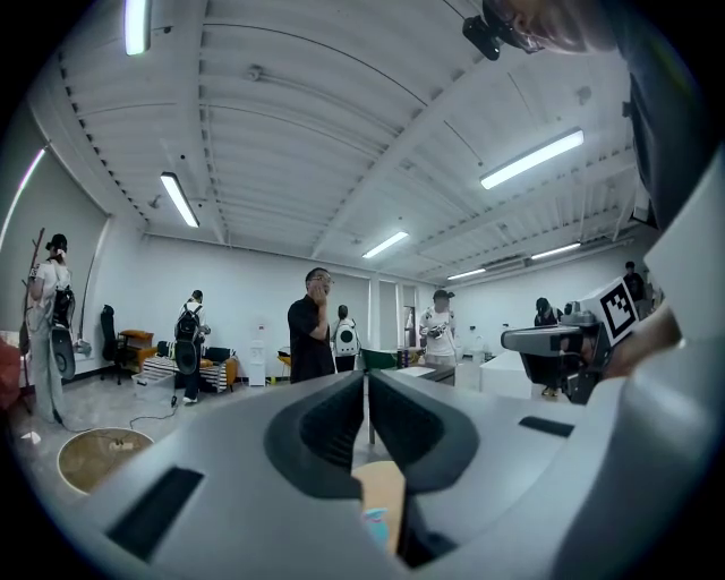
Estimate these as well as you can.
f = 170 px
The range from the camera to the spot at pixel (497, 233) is 2.73 metres.
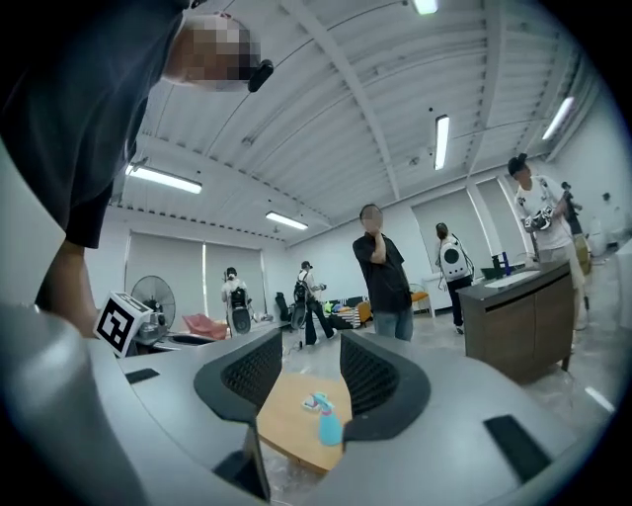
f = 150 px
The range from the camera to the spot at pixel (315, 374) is 1.47 metres.
